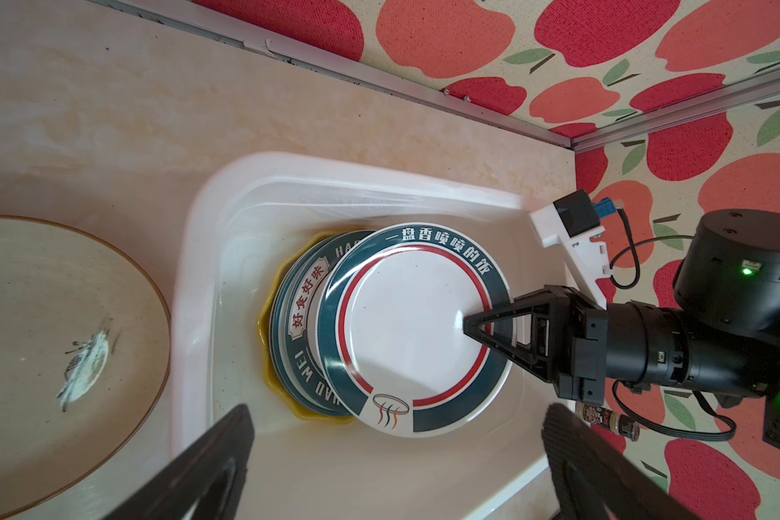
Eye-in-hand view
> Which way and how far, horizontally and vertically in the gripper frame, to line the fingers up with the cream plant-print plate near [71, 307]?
left: 24.8 cm, down: 5.1 cm
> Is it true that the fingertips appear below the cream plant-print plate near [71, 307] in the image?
yes
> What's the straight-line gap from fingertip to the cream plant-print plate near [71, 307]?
~28.0 cm
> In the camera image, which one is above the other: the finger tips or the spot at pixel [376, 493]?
the finger tips
